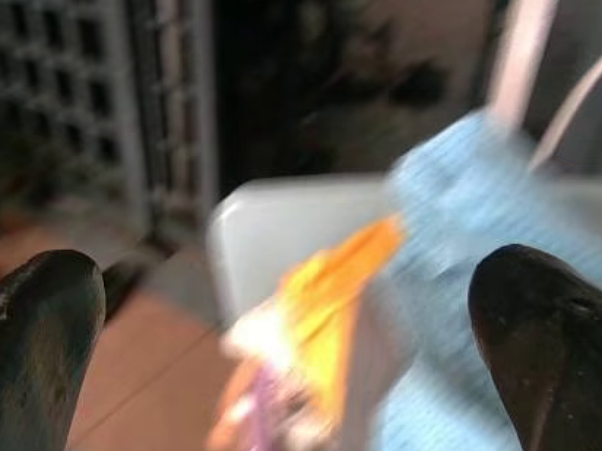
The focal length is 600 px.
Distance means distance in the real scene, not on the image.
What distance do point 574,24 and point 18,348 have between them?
97.8cm

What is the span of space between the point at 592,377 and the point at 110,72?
1258mm

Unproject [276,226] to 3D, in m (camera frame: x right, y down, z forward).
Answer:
(-0.022, 0.002, 0.504)

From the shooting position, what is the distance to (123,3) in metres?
1.114

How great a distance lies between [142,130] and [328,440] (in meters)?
1.012

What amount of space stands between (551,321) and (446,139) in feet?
1.046

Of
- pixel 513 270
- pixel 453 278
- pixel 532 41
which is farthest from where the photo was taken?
pixel 532 41

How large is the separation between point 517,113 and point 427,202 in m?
0.672

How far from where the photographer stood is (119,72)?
3.869 feet

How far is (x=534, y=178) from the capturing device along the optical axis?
34.4 centimetres

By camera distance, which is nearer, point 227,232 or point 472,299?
point 472,299

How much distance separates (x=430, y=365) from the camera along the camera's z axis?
297 millimetres

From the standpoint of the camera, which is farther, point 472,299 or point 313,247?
point 313,247

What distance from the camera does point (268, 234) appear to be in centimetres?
50.5

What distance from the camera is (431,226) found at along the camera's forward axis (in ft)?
1.191

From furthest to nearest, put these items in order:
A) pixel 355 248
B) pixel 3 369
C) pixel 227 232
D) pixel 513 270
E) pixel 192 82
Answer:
pixel 192 82 → pixel 227 232 → pixel 355 248 → pixel 513 270 → pixel 3 369

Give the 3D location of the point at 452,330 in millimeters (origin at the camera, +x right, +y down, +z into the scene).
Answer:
(79, 56, 318)

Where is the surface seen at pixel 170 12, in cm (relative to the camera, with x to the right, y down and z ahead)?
(-24.6, -39.9, 110.4)

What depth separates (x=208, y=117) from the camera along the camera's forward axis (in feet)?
3.738

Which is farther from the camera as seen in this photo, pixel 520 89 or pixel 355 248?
pixel 520 89

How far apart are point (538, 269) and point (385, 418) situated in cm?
22.9

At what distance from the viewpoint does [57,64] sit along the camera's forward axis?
4.239ft

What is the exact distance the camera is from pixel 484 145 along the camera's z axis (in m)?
0.358
